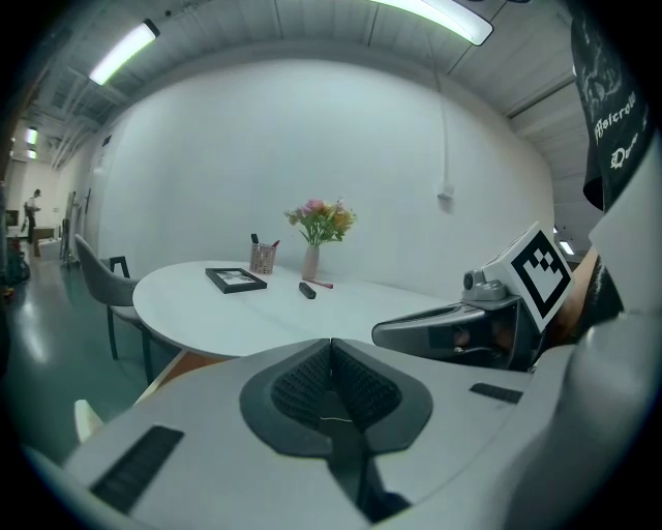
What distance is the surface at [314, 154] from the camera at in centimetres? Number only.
72.9
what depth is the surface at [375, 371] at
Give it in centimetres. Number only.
6.3
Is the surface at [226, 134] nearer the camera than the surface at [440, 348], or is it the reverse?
surface at [440, 348]
